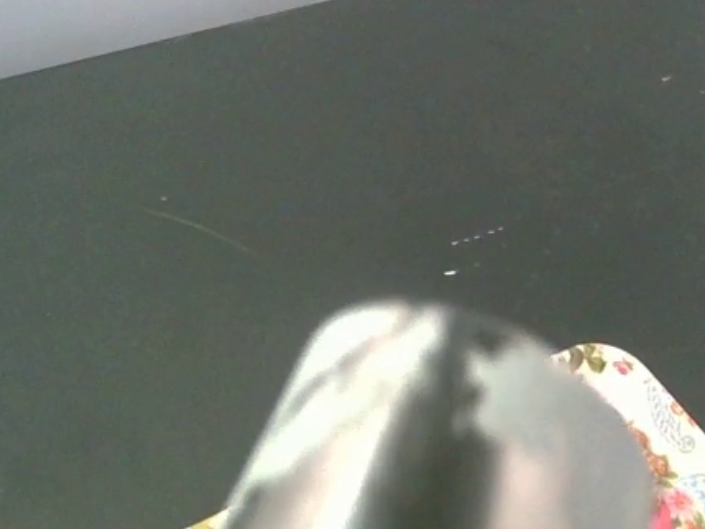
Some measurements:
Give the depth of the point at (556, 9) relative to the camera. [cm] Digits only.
51.8
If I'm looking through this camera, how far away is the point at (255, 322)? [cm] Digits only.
33.9
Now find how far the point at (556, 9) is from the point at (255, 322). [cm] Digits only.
34.3
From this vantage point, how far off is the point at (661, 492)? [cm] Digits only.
26.3
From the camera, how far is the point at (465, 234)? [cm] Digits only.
36.8
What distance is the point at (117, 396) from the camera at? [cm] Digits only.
31.7
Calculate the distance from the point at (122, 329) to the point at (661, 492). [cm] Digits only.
24.6
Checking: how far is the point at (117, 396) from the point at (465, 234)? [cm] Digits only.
18.2
